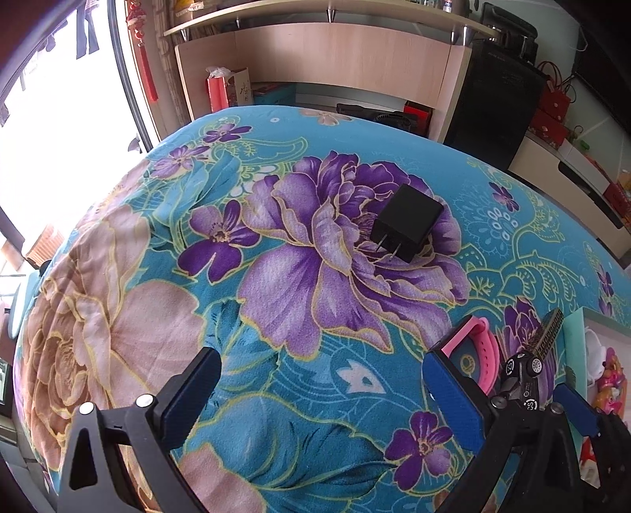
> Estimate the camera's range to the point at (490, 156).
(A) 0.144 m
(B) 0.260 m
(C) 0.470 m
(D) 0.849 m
(D) 0.849 m
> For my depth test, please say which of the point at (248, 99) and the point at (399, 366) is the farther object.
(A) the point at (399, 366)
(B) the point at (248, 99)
(B) the point at (248, 99)
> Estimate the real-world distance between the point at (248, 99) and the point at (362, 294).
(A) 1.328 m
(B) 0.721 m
(A) 1.328 m
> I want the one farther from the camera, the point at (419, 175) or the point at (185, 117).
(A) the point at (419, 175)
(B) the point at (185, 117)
(B) the point at (185, 117)
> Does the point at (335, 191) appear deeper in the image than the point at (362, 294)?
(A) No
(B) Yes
(B) Yes
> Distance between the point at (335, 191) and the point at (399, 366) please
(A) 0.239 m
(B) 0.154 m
(B) 0.154 m
